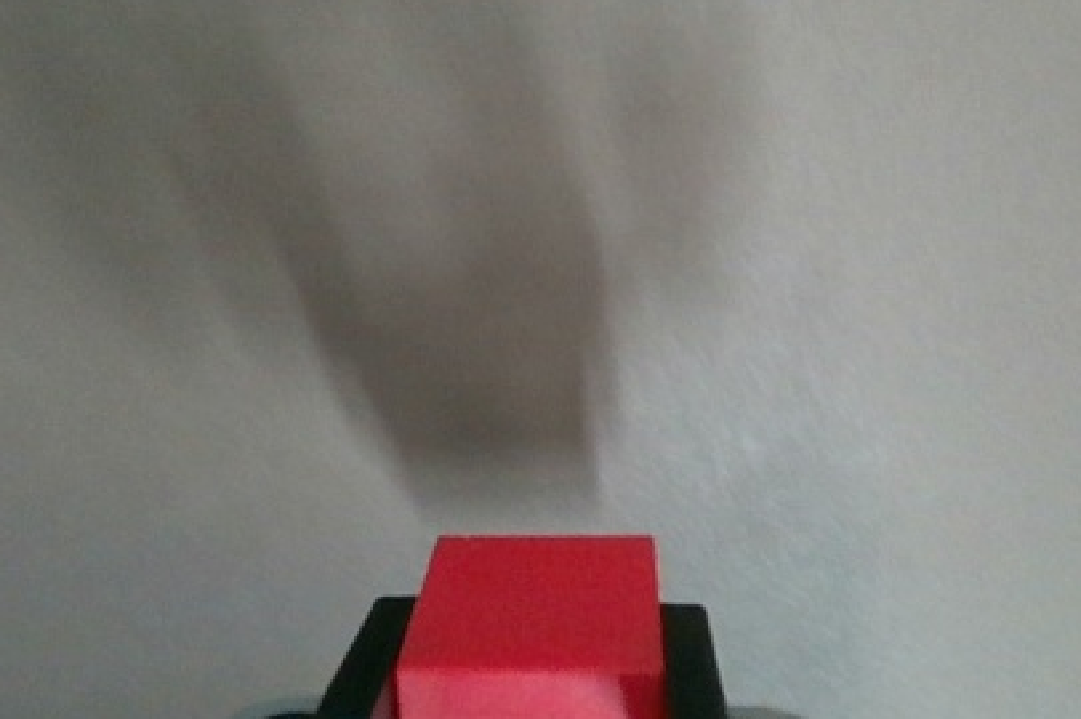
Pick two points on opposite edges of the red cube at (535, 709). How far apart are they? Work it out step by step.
True size ≈ 3.4 cm
Endpoints: (398, 709), (664, 709)
Apparent size = 664 − 398 = 266 px
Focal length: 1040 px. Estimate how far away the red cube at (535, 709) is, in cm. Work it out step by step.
Distance = focal length × true size ÷ apparent size = 1040 × 3.4 ÷ 266 = 13.3 cm
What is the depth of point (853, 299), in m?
0.191
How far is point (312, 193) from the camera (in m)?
0.182
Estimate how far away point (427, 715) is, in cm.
13.0
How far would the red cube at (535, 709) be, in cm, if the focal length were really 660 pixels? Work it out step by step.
Distance = focal length × true size ÷ apparent size = 660 × 3.4 ÷ 266 = 8.4 cm
